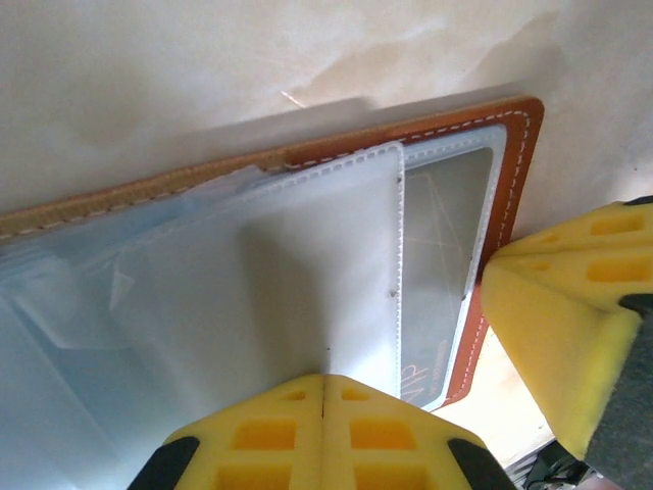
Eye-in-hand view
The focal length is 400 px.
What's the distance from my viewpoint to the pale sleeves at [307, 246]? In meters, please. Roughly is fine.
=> 0.07 m from the camera.
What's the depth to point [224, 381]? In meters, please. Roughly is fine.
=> Point [224, 381] sits about 0.08 m away.
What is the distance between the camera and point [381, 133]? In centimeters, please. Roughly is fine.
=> Somewhere near 7 cm.
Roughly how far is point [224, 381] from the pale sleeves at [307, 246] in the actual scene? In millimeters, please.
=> The distance is about 32 mm.
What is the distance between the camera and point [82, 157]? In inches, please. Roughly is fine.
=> Approximately 2 in.
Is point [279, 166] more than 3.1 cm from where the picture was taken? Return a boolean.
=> True
